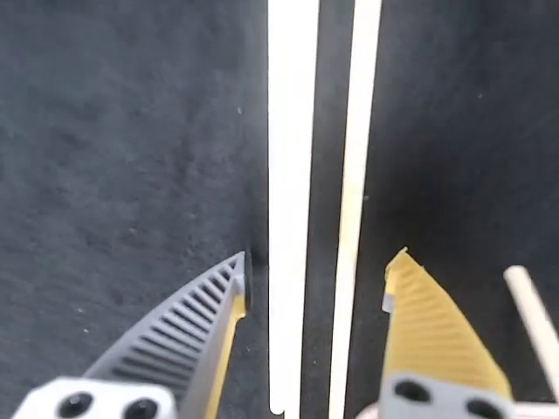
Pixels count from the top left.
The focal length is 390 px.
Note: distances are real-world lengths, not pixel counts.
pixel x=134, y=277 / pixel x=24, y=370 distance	3.2 in
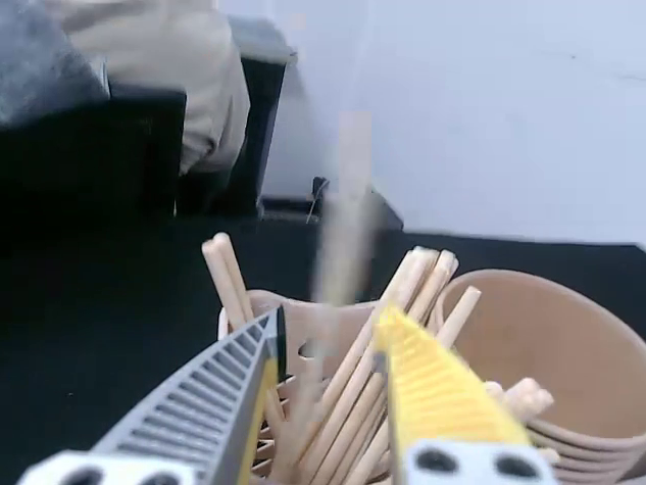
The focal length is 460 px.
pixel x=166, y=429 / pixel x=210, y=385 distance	0.6 in
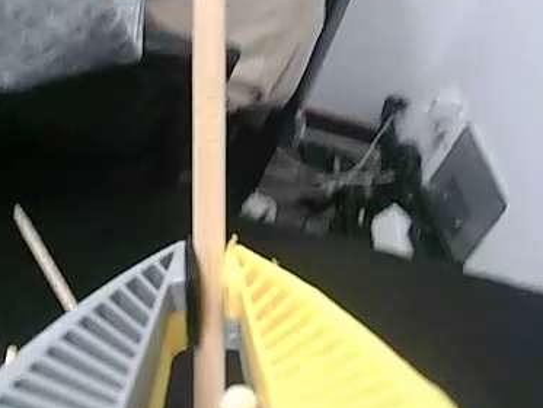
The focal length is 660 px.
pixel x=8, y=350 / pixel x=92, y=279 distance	3.1 in
